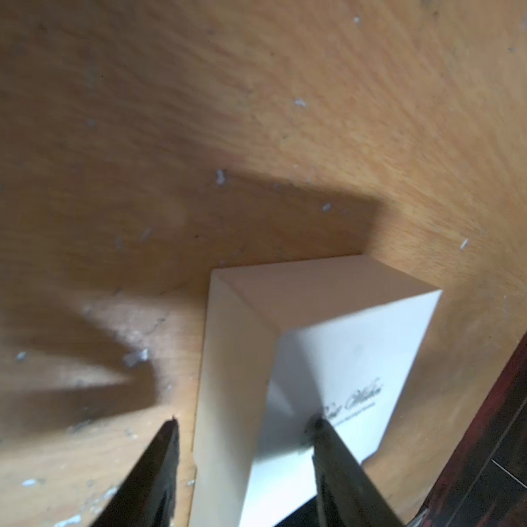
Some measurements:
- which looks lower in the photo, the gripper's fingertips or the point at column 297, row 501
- The point at column 297, row 501
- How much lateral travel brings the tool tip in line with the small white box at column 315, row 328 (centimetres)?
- Right by 2.1 cm
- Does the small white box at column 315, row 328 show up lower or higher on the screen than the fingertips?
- Higher
